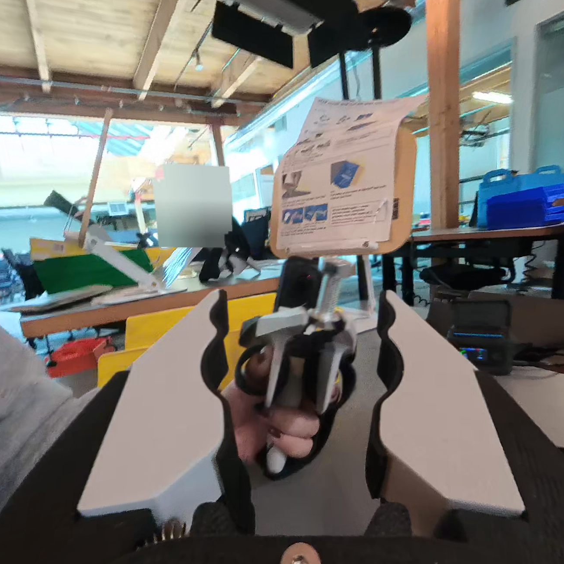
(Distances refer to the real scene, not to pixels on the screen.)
From the spot at pixel (51, 479) to the spot at pixel (453, 226) it is 128.4 inches.
The camera is separated from the spot at pixel (8, 40) by 187.0 inches.
The spot at pixel (442, 485) appears at a camera distance of 2.3 inches.
Along the camera's viewing axis, the spot at pixel (90, 268) is 41.1 inches out.
Of the spot at pixel (404, 234) and the spot at pixel (453, 226), the lower depth value goes to the spot at pixel (404, 234).
Checking the spot at pixel (51, 479) against the spot at pixel (20, 11), the one with less depth is the spot at pixel (51, 479).
The direct distance between the spot at pixel (90, 268) and the spot at pixel (442, 485) works out to 44.9 inches.
